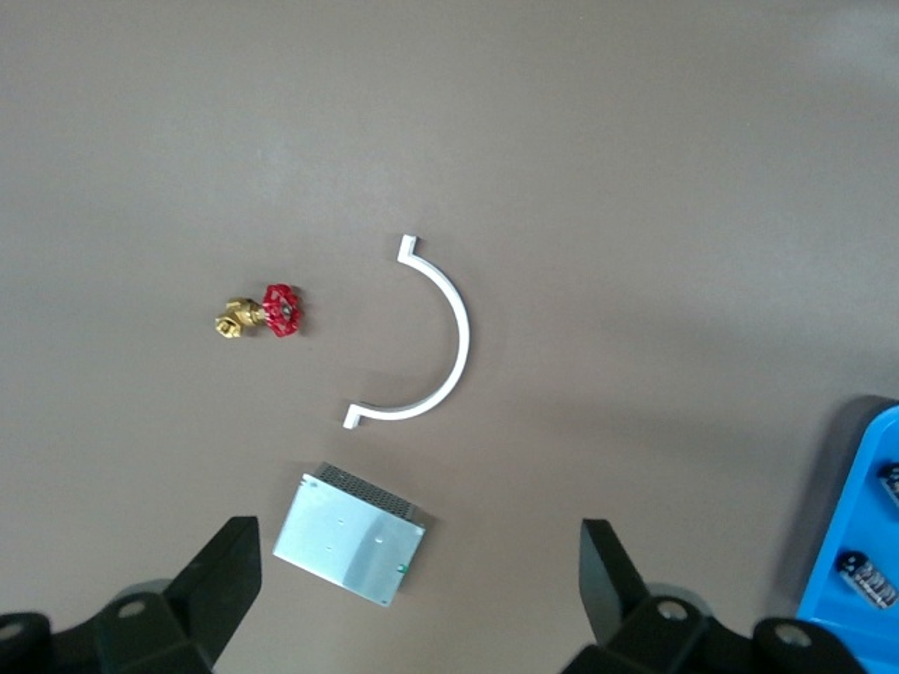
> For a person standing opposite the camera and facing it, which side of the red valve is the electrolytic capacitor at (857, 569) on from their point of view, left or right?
left
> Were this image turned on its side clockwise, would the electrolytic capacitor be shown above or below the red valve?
below
